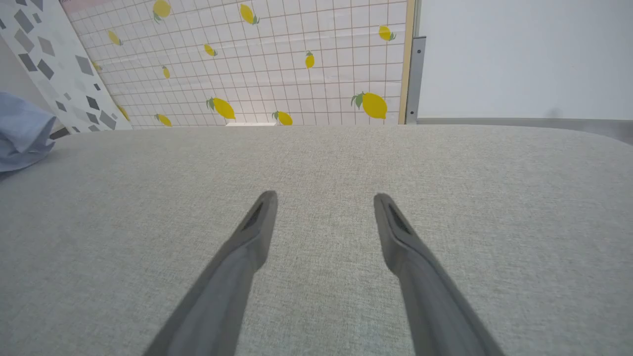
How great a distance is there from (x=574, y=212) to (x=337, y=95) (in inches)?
25.70

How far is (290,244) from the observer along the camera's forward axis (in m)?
0.181

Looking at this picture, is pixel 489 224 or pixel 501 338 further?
pixel 489 224

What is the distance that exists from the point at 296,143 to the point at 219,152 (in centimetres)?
9.8

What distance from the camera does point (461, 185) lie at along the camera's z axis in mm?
214

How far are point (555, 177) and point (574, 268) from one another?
10.3cm

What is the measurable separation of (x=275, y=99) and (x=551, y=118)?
3.023 feet

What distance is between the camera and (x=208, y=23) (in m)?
0.728

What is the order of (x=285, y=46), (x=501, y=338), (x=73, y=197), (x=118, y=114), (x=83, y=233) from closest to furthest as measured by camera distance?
1. (x=501, y=338)
2. (x=83, y=233)
3. (x=73, y=197)
4. (x=285, y=46)
5. (x=118, y=114)

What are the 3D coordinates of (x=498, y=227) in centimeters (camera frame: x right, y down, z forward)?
(13.4, 3.8, 17.5)

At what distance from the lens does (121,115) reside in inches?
42.02

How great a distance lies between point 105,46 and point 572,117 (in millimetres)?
1647

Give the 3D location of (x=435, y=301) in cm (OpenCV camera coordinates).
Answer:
(3.1, 3.3, 6.2)

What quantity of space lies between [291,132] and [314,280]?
21.6 centimetres

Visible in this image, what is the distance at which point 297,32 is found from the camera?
2.227 feet

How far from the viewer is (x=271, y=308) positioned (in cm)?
14.5

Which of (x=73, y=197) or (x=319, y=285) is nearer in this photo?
(x=319, y=285)

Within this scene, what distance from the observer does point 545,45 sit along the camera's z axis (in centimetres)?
67.2

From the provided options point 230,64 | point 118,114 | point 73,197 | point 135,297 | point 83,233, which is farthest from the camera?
point 118,114

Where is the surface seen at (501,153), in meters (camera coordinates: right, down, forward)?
(0.195, -0.023, 0.251)

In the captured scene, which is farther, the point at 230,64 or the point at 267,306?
the point at 230,64

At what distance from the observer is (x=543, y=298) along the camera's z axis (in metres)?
0.133

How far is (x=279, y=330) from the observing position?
0.444ft
